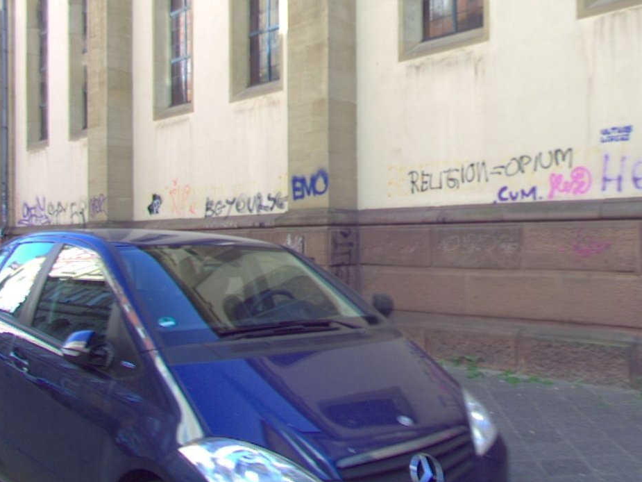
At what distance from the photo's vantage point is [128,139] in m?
13.3

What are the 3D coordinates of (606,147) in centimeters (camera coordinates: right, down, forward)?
(270, -86, 625)

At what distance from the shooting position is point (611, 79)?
6220 millimetres

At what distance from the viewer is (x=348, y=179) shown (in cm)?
872

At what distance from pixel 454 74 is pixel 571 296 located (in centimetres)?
279

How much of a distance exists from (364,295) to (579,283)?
10.3 feet

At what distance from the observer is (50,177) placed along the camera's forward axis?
16.2 m

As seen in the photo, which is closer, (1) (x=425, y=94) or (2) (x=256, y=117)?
(1) (x=425, y=94)

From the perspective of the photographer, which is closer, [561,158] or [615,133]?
[615,133]

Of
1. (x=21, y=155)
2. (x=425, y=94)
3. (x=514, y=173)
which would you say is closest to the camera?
(x=514, y=173)

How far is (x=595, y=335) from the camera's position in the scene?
614 centimetres

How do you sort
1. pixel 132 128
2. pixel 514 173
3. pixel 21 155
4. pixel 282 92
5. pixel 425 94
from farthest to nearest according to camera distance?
pixel 21 155, pixel 132 128, pixel 282 92, pixel 425 94, pixel 514 173

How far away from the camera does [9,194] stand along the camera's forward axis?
1790 cm

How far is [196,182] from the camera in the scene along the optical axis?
11.7 m

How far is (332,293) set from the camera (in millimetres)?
4028

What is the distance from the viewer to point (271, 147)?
1016cm

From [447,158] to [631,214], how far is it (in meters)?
2.31

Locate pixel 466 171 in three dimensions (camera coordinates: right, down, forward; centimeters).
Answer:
(161, -75, 752)

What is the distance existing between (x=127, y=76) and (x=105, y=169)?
1.74 meters

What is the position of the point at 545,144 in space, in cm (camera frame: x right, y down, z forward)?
(227, -94, 675)

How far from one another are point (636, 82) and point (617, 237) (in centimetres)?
140

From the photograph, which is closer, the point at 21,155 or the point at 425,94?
the point at 425,94

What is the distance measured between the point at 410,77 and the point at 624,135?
9.22 ft
